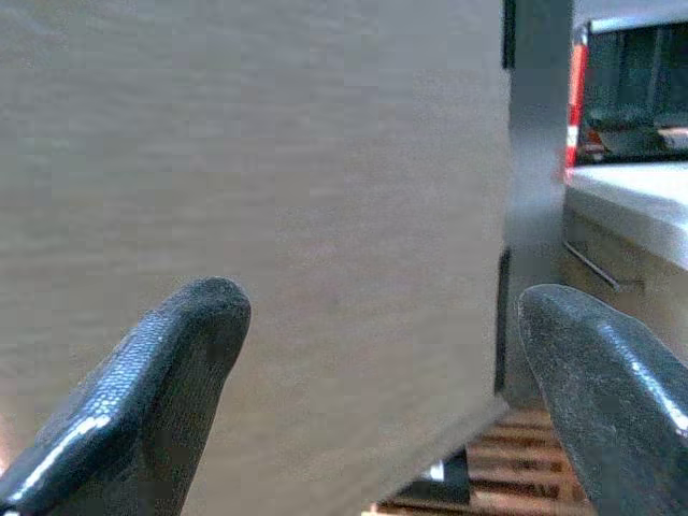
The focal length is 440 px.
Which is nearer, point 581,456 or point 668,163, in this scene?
point 581,456

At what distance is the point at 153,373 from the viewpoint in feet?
0.20

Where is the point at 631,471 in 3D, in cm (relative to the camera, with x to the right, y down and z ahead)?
(4.1, 3.0, 6.4)

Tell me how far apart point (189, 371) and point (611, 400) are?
0.07 meters

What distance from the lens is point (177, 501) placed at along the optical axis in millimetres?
75

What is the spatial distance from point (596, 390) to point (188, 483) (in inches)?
2.80

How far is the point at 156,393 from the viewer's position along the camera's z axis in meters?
0.06

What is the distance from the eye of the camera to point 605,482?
7.0 centimetres

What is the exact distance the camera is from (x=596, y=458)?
0.07m

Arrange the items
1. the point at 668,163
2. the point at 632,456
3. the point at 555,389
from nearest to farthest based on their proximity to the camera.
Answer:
the point at 632,456 → the point at 555,389 → the point at 668,163

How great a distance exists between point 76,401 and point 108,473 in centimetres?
1.1

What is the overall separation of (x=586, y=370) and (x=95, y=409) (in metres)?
0.07

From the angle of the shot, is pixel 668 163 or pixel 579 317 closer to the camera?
pixel 579 317

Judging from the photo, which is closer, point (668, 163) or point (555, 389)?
point (555, 389)

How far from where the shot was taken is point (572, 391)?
78 mm

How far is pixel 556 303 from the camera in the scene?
87 mm

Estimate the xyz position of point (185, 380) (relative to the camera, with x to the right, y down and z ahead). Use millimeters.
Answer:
(-26, 19, 68)

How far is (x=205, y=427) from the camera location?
83mm

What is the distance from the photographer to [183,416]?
2.72 inches

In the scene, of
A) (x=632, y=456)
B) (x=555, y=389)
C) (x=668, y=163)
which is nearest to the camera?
(x=632, y=456)

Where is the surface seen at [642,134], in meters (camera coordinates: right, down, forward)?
(0.645, -0.278, 0.970)
